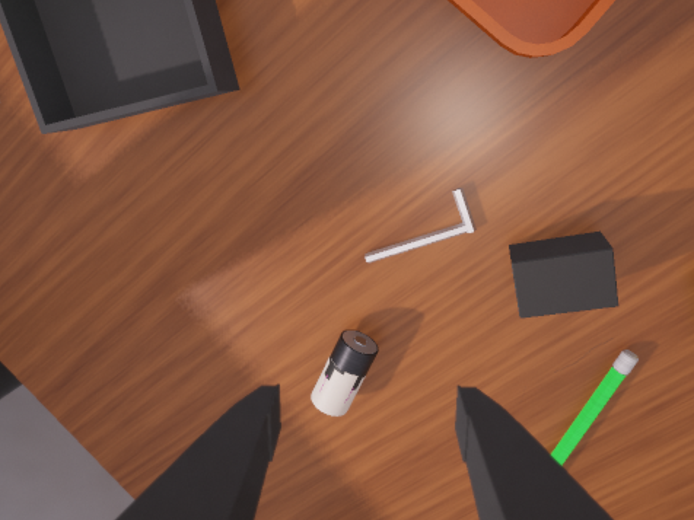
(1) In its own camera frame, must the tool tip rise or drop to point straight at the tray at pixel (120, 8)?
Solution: It has to go up to point at the tray at pixel (120, 8).
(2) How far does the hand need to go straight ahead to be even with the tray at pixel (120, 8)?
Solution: Around 8.6 inches to go.
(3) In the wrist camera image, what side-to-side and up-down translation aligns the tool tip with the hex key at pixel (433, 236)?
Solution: 1.5 inches to the right and 0.1 inches up should do it.
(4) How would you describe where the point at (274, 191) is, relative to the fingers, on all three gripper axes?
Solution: Estimate: 2.3 inches to the left, 1.0 inches up and 8.2 inches forward.
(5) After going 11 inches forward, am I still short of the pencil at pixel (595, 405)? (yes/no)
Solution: no
